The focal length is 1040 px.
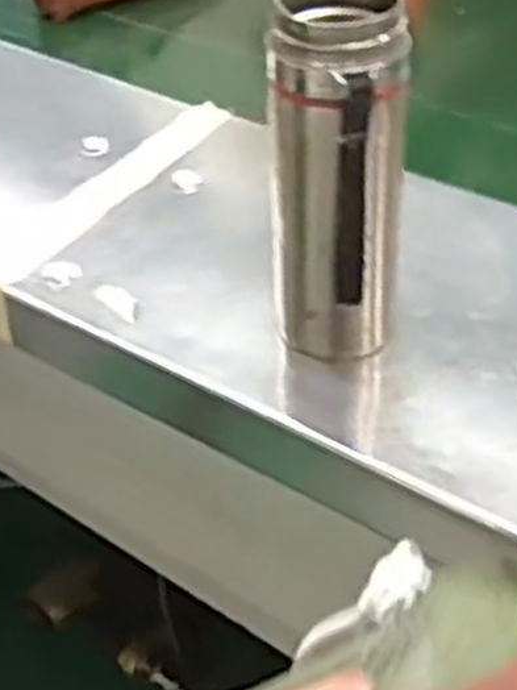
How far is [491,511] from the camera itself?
1.692ft

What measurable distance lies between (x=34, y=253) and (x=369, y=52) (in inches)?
11.38

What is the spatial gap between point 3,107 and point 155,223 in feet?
1.238

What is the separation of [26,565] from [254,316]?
84.5 centimetres

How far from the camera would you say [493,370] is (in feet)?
1.899

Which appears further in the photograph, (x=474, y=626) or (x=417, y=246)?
(x=417, y=246)

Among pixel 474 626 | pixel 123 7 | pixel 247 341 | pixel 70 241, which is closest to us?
pixel 474 626

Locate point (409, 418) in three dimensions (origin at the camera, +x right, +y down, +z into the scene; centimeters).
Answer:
(8.1, 3.9, 56.1)

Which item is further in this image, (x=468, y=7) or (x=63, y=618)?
(x=468, y=7)

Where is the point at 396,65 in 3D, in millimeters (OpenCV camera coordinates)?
(68, -137, 503)

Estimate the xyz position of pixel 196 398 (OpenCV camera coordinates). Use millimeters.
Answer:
(-35, 30, 589)

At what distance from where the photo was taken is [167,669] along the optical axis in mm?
1262

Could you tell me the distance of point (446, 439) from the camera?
1.789 feet

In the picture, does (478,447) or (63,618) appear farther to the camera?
(63,618)

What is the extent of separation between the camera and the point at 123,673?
1257 millimetres

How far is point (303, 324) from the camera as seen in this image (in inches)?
23.44

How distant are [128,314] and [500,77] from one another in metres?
1.098

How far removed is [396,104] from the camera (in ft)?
1.681

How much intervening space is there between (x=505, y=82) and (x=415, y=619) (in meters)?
1.307

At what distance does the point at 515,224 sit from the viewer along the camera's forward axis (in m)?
0.674

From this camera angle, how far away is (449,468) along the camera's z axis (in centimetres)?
53.2

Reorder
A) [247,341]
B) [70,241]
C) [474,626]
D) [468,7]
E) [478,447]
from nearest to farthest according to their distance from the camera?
1. [474,626]
2. [478,447]
3. [247,341]
4. [70,241]
5. [468,7]

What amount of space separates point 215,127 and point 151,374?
25.7cm
